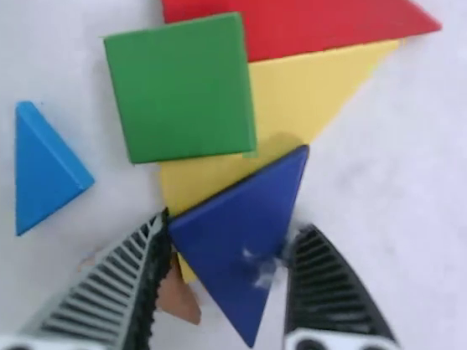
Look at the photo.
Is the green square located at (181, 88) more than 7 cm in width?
no

